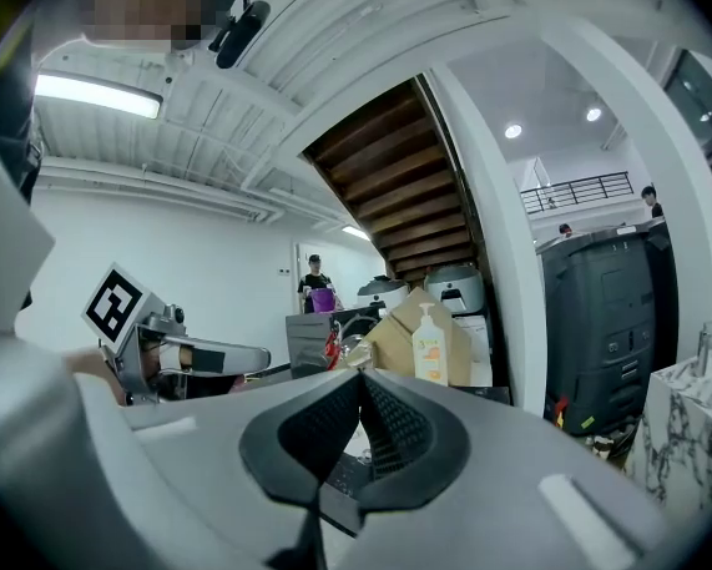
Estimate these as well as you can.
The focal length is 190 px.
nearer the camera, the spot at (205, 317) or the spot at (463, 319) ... the spot at (463, 319)
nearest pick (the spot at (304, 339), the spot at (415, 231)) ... the spot at (304, 339)
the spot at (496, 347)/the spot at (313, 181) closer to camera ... the spot at (496, 347)
